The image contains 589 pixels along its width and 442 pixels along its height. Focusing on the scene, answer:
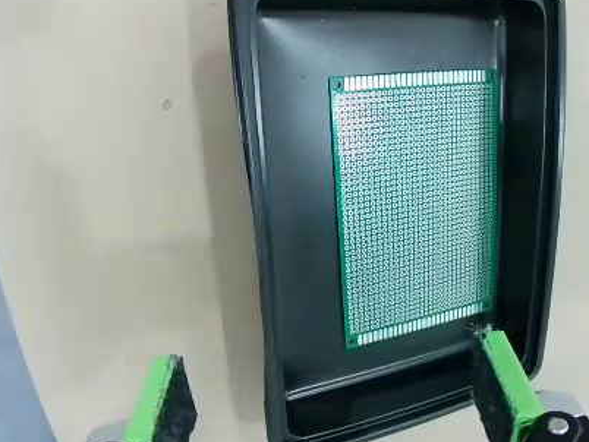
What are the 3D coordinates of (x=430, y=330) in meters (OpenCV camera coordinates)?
(0.063, 0.052, 0.241)

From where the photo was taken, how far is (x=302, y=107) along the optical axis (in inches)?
7.55

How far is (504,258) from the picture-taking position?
23.9 cm

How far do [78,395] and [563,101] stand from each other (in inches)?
9.36

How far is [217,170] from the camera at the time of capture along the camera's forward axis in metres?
0.195

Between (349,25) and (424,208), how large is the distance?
0.273ft

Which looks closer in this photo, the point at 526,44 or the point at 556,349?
the point at 526,44

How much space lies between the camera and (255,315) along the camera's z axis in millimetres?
216

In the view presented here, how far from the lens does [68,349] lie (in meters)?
0.195

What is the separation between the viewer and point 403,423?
0.723ft

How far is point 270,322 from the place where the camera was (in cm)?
18.6

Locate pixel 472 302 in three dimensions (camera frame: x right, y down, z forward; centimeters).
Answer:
(8.5, 4.0, 24.5)

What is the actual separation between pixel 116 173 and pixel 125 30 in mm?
51

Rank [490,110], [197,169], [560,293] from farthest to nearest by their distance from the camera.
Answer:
[560,293] → [490,110] → [197,169]

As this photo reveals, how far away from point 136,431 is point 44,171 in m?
0.106

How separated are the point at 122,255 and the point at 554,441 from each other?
0.518ft

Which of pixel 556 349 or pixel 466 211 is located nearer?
pixel 466 211

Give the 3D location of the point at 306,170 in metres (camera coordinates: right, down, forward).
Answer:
(0.005, -0.019, 0.200)

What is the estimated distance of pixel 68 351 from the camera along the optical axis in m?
0.195

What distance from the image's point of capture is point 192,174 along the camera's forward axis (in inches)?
7.60

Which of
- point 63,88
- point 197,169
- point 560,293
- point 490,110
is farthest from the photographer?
point 560,293

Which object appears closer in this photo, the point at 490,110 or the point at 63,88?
the point at 63,88

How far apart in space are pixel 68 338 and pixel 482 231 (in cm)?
18.6
